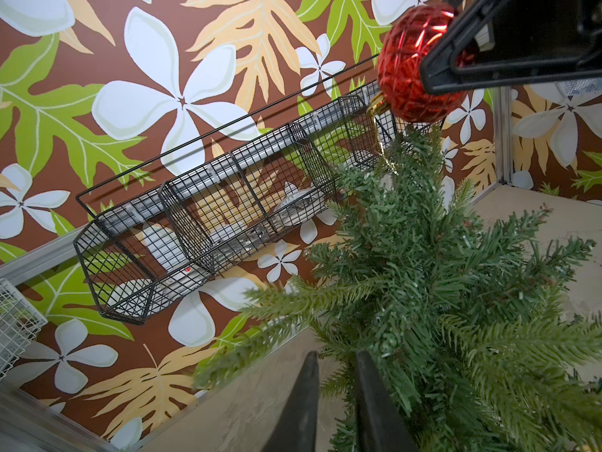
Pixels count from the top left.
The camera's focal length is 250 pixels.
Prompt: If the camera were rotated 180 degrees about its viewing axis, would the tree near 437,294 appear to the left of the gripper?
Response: yes

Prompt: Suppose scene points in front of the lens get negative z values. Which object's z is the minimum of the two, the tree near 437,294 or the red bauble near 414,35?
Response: the tree

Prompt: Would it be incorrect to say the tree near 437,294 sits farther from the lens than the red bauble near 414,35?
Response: no

